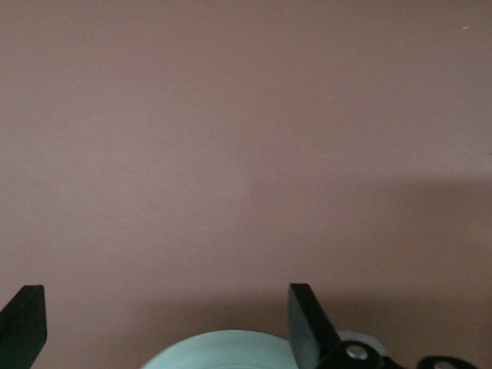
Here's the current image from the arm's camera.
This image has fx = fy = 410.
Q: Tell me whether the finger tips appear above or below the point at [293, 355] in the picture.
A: above
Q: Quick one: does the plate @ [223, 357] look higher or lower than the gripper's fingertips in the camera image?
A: lower
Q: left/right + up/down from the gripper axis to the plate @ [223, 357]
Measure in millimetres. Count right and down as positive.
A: [+30, +82]
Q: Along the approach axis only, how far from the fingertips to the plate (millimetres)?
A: 83
